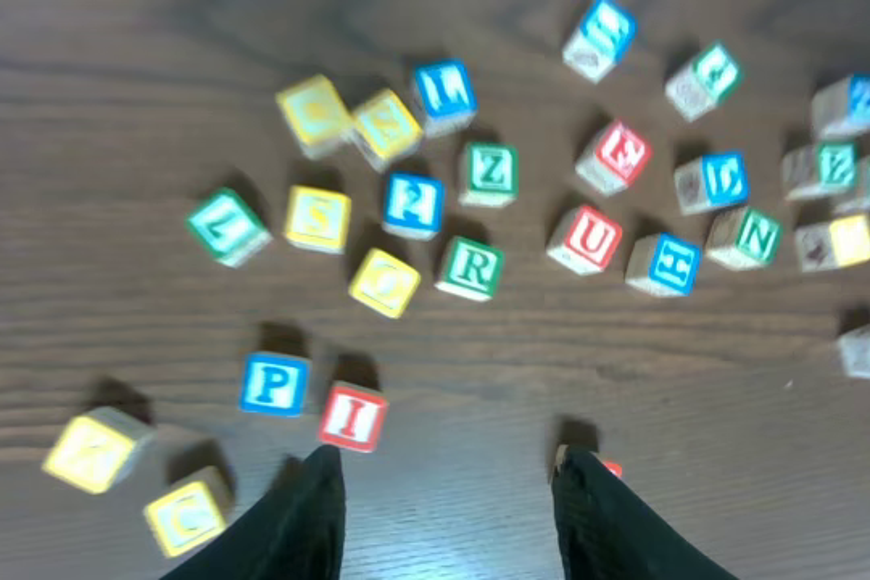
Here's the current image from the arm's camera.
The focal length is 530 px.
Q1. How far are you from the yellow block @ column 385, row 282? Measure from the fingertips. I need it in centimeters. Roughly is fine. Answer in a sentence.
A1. From the fingertips, the distance to the yellow block @ column 385, row 282 comes to 21 centimeters.

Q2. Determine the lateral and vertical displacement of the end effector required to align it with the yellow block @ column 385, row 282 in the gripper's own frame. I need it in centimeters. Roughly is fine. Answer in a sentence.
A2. The in-plane displacement from the gripper axis to the yellow block @ column 385, row 282 amounts to 3 centimeters to the left and 5 centimeters down.

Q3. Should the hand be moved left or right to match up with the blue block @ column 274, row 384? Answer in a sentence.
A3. To line up with the blue block @ column 274, row 384, the gripper must shift left.

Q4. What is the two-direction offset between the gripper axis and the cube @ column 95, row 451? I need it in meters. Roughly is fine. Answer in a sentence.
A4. The in-plane displacement from the gripper axis to the cube @ column 95, row 451 amounts to 0.18 meters to the left and 0.12 meters down.

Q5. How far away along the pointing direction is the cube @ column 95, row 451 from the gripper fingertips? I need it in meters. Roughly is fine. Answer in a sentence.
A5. The along-axis distance from the fingertips to the cube @ column 95, row 451 works out to 0.13 meters.

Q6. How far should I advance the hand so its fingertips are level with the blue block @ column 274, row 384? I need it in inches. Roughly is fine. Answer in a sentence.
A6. In the pointing direction, the distance still to close between the jaws and the blue block @ column 274, row 384 is 6 inches.

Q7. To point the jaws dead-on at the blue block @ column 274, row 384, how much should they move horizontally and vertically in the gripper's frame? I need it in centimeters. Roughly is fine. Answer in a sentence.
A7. In the tool frame, pointing the fingers straight at the blue block @ column 274, row 384 calls for a shift of 9 centimeters to the left and 10 centimeters down.

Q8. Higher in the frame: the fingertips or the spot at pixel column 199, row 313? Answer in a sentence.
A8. The spot at pixel column 199, row 313 is higher in the frame.

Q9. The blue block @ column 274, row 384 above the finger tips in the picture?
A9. Yes.

